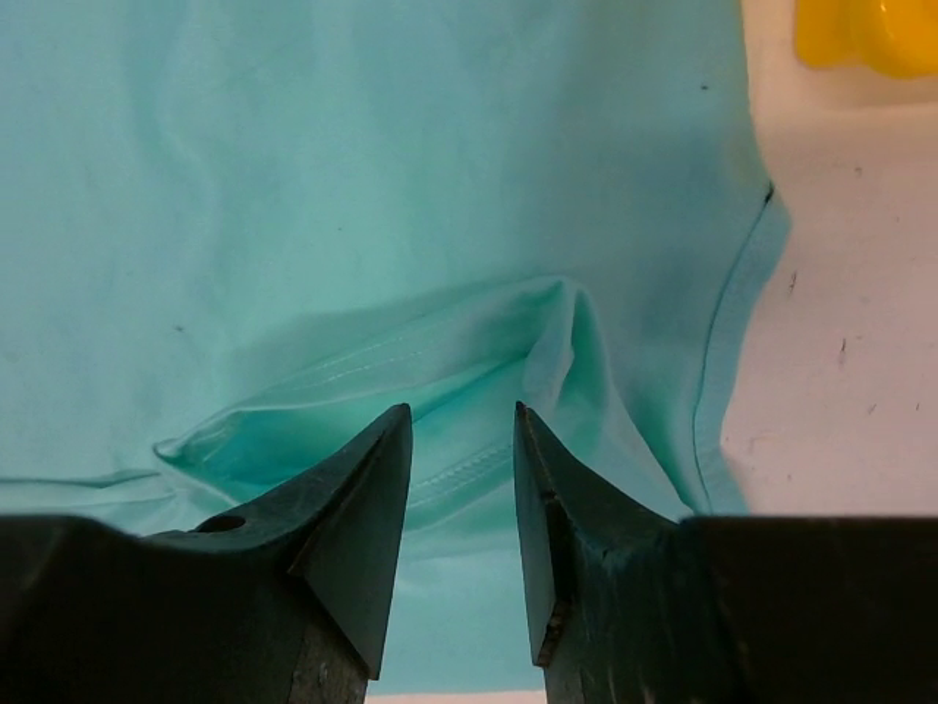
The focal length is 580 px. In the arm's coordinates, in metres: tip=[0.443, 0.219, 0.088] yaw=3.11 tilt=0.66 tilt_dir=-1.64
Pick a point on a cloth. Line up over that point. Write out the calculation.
Cloth: at (367, 191)
Spot straight below the gripper: (462, 367)
Offset right in the picture ≈ -0.034 m
Offset up in the picture ≈ 0.061 m
Picture right, in the arm's axes = (cos(yaw), sin(yaw)) = (cos(3.11), sin(3.11)) = (-1.000, 0.032)
Picture up, in the arm's axes = (-sin(yaw), cos(yaw)) = (-0.032, -1.000)
Move = offset right × picture right + offset up × picture up = -0.034 × (-1.000, 0.032) + 0.061 × (-0.032, -1.000) = (0.032, -0.062) m
Target = tip + move = (0.443, 0.219) + (0.032, -0.062) = (0.475, 0.157) m
Distance to move = √(0.032² + (-0.062)²) = 0.070 m
Already lined up (within 0.02 m)? 0.070 ≥ 0.02, so no
